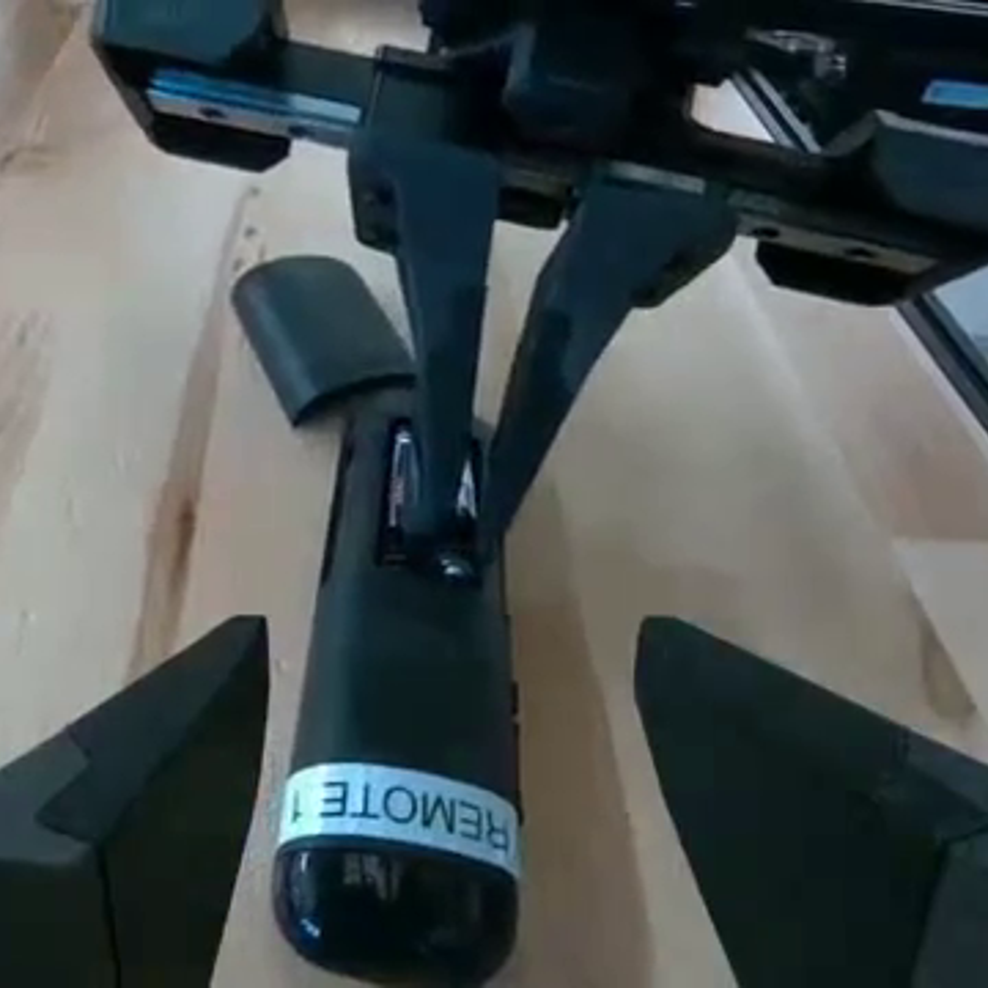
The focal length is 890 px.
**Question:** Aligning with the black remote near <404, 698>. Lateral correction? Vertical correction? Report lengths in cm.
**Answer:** That's 0.4 cm left and 2.8 cm down.

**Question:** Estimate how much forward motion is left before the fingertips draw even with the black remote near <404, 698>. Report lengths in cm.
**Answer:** 3.5 cm.

